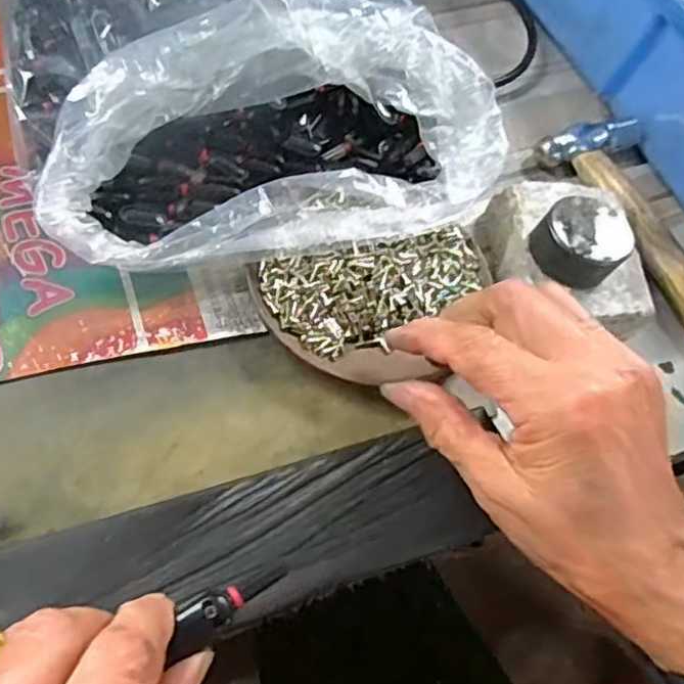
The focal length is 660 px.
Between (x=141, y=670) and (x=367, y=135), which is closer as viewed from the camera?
(x=141, y=670)

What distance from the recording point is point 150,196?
1.031 feet

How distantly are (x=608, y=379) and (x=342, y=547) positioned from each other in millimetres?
113

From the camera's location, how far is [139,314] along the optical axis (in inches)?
11.51

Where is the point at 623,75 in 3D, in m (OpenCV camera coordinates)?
(0.157, -0.156, 0.427)

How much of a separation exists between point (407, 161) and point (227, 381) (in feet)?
0.49

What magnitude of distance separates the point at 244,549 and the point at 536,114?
328 mm

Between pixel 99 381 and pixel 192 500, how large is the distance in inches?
2.67

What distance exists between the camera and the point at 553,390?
0.760 feet

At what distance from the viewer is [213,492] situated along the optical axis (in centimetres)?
25.5

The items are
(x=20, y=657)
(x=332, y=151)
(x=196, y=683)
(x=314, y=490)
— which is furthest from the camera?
(x=332, y=151)

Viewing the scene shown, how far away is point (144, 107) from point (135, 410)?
13.7cm

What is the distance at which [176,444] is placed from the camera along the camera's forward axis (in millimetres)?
271

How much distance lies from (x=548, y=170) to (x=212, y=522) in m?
0.29

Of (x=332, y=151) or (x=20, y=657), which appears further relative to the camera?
(x=332, y=151)

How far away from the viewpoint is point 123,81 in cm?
26.8

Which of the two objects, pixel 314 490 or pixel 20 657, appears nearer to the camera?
pixel 20 657

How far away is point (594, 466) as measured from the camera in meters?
0.23

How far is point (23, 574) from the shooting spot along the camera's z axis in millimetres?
223

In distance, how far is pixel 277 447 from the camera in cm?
28.4

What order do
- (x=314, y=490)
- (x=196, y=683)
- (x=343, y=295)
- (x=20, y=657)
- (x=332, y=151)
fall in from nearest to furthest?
(x=20, y=657) < (x=196, y=683) < (x=314, y=490) < (x=343, y=295) < (x=332, y=151)

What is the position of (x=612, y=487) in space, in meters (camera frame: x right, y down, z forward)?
(0.082, 0.046, 0.234)

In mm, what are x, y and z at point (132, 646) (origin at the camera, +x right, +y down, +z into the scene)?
(-54, 78, 163)
